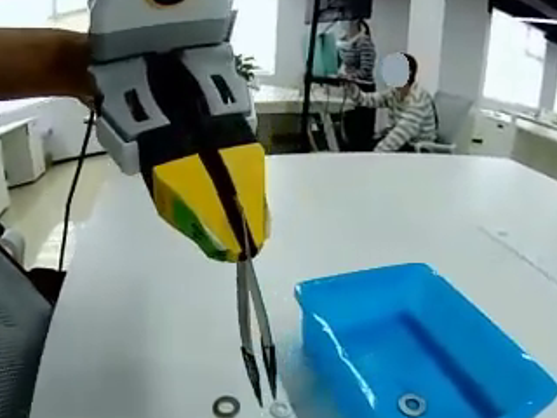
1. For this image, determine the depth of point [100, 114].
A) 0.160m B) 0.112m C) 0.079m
A) 0.160m
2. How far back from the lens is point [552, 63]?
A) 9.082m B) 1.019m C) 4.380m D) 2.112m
C) 4.380m
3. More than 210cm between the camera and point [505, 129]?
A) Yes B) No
A) Yes
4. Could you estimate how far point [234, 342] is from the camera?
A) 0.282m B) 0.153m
A) 0.282m
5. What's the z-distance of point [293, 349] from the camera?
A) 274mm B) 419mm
A) 274mm
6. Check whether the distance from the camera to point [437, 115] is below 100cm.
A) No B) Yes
A) No
